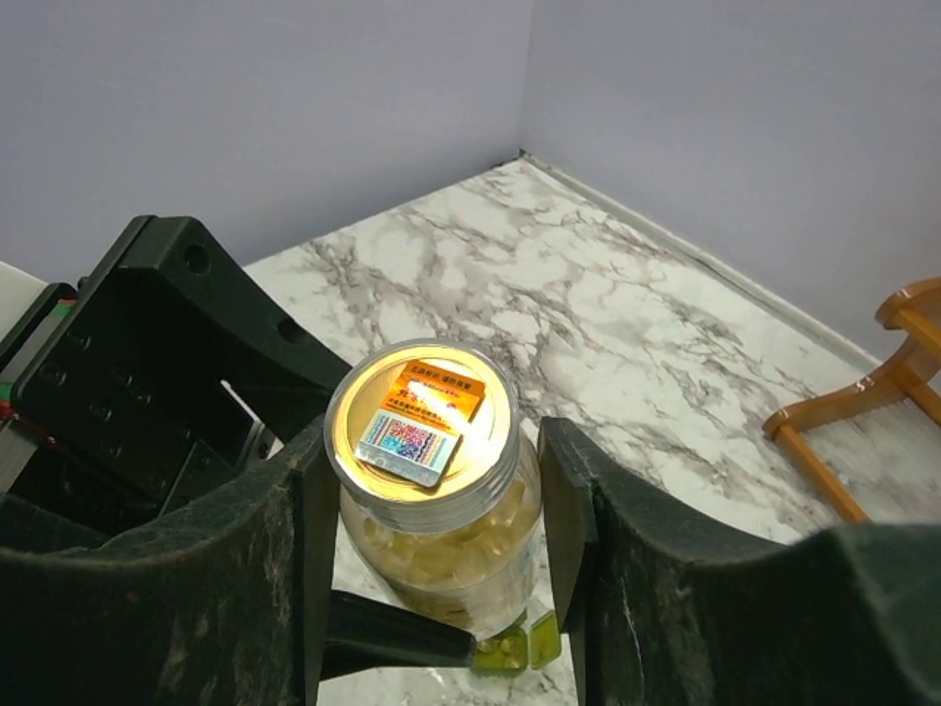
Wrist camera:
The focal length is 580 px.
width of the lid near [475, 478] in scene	3.8 cm
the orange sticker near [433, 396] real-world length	1.8 cm
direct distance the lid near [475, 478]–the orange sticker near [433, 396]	2.0 cm
